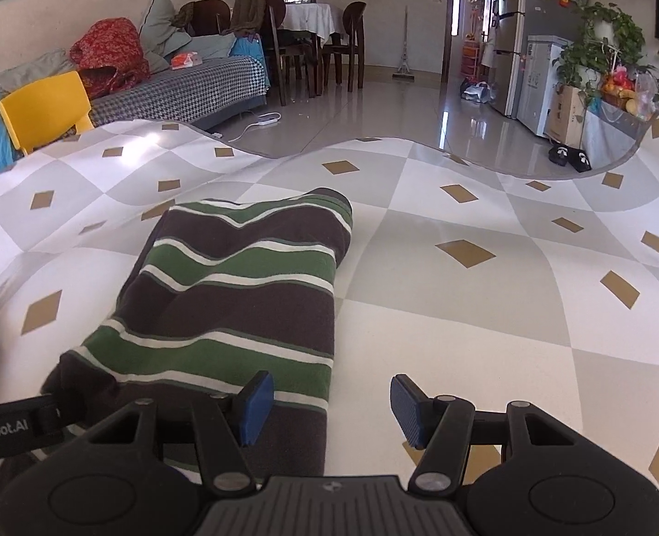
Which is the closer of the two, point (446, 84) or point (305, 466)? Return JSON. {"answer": "point (305, 466)"}
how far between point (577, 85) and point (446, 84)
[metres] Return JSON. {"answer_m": 2.51}
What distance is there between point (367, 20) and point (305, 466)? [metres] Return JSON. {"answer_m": 4.79}
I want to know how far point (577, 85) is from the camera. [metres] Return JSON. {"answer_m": 1.37}
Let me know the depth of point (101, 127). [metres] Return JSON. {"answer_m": 0.68}
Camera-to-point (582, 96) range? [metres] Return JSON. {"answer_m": 1.33}
